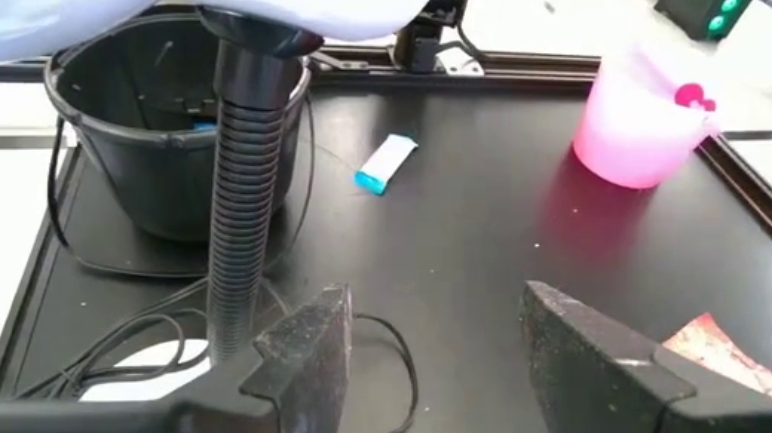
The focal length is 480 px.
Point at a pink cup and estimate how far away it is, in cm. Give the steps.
Pixel: (640, 132)
Endpoints: (594, 82), (676, 168)
Size in pixels = √((676 − 594)² + (168 − 82)²) = 119 px
True size ≈ 12.9 cm
Depth = focal length × true size ÷ size in pixels = 480 × 12.9 ÷ 119 = 52.0 cm
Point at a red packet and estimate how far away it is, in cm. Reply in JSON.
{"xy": [699, 341], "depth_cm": 41.0}
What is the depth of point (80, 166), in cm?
44.4
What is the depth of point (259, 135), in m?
0.158
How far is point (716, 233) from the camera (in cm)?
51.7
